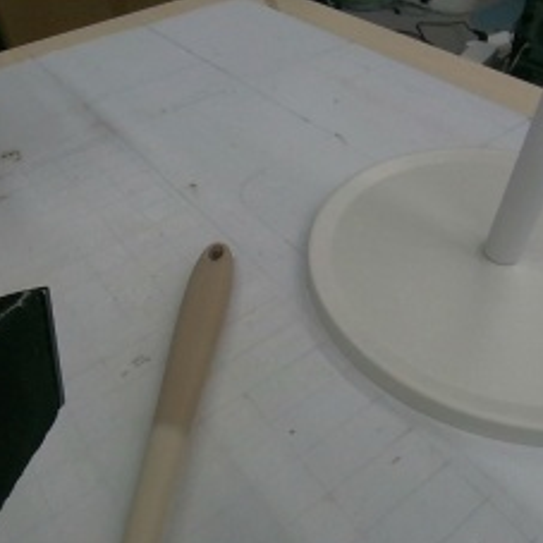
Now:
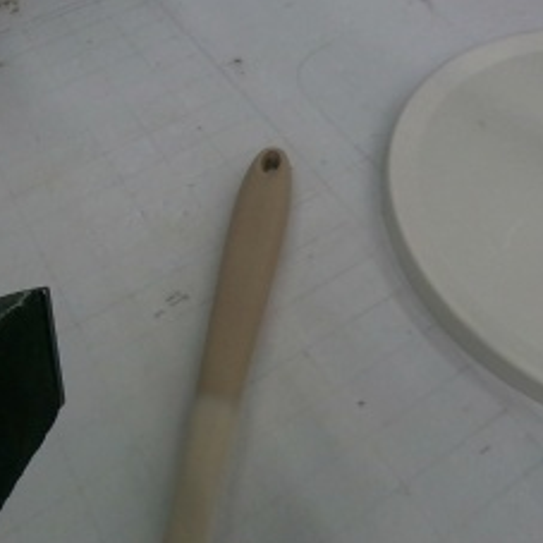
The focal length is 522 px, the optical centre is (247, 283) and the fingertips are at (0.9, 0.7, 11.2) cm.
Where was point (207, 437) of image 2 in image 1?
[161, 461]
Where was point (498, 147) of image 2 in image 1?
[394, 233]
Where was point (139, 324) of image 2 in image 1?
[109, 382]
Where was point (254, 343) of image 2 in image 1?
[201, 386]
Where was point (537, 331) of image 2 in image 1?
[435, 366]
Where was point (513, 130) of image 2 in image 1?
[405, 221]
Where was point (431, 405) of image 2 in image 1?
[351, 429]
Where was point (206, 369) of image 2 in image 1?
[161, 406]
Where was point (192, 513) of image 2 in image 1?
[148, 524]
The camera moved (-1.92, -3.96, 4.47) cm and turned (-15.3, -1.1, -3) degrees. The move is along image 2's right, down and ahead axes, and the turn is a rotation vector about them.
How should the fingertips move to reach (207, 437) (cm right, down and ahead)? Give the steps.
In image 1: (161, 461)
Lens distortion: small
Without the rotation = (161, 461) rotated by (15.3, 1.1, 3) degrees = (170, 311)
Parallax in y = 311 − 437 = -126 px
Pixels from centre = 311 − 283 = 28 px
Depth = (focal length × move down − pixels from centre × move ahead) / parallax = (522 × (-3.96) − 28 × 4.47) / (-126) = (-2067.12 − 125.16) / (-126) = -2192.28 / (-126) = 17.4 cm
Right of the camera = (x − centre x) × depth / focal length = (207 − 247) × 17.4 / 522 = -1.3 cm
Down from the camera = (y − centre y) × depth / focal length = (437 − 283) × 17.4 / 522 = 5.1 cm
Offset = (right, down, depth) − fingertips = (-1.3, 5.1, 17.4) − (0.9, 0.7, 11.2) = (-2.2, 4.4, 6.2) cm
If I closed now, would that point be between the fingertips? no
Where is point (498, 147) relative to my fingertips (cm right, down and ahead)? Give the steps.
In image 1: (394, 233)
Lens distortion: small
Without the rotation = (394, 233) rotated by (15.3, 1.1, 3) degrees = (421, 93)
Parallax in x = 421 − 498 = -77 px
Pixels from centre = 421 − 247 = 174 px
Depth = (focal length × move right − pixels from centre × move ahead) / parallax = (522 × (-1.92) − 174 × 4.47) / (-77) = (-1002.24 − 777.78) / (-77) = -1780.02 / (-77) = 23.1 cm
Right of the camera = (x − centre x) × depth / focal length = (498 − 247) × 23.1 / 522 = 11.1 cm
Down from the camera = (y − centre y) × depth / focal length = (147 − 283) × 23.1 / 522 = -6.0 cm
Offset = (right, down, depth) − fingertips = (11.1, -6.0, 23.1) − (0.9, 0.7, 11.2) = (10.2, -6.7, 11.9) cm
If I closed now, would that point be between the fingertips? no
